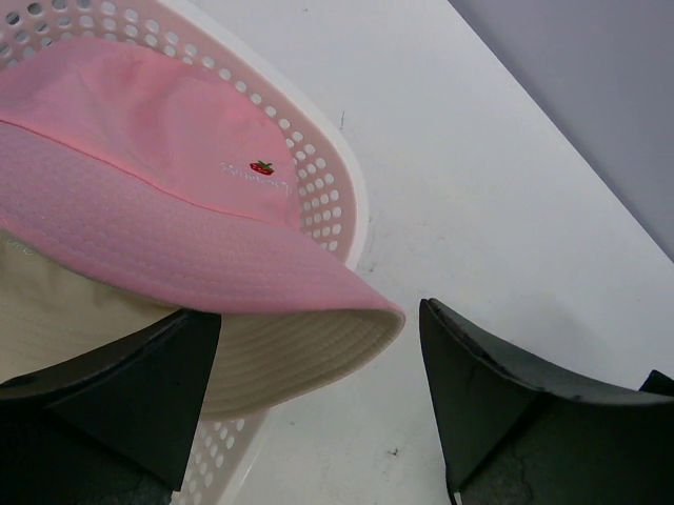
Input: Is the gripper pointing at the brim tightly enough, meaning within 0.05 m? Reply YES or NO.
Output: YES
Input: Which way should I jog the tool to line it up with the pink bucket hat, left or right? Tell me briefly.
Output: Left for the pink bucket hat.
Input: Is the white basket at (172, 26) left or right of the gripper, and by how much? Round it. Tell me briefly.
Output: Best guess: 0.09 m left.
